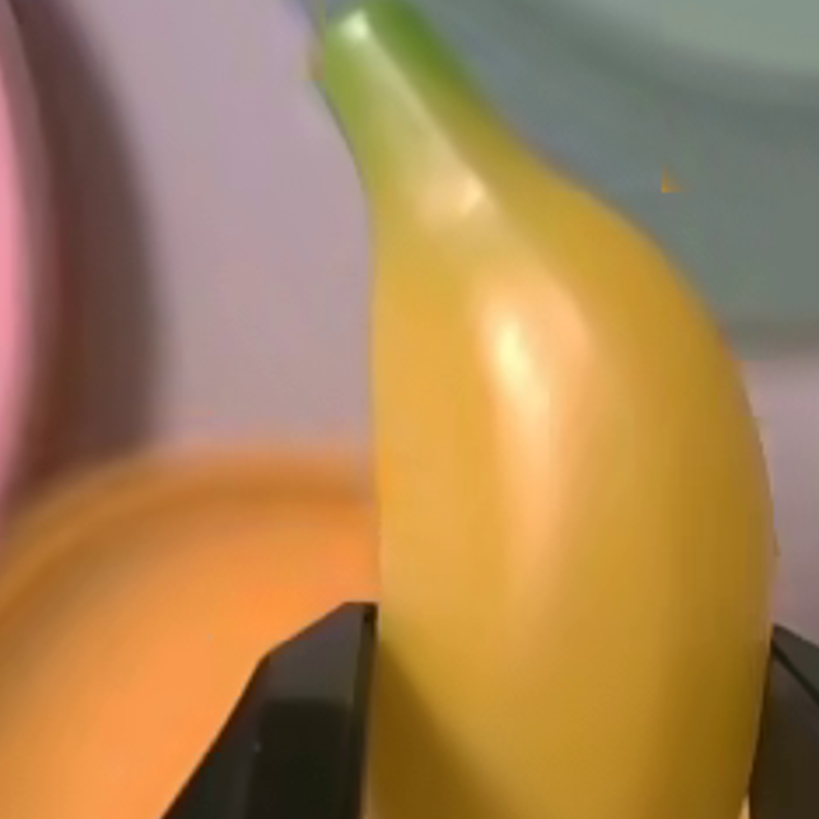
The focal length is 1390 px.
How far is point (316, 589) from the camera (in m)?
0.241
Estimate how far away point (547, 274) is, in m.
0.109
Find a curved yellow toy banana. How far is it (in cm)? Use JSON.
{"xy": [572, 498], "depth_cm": 10.8}
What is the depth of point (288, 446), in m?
0.245
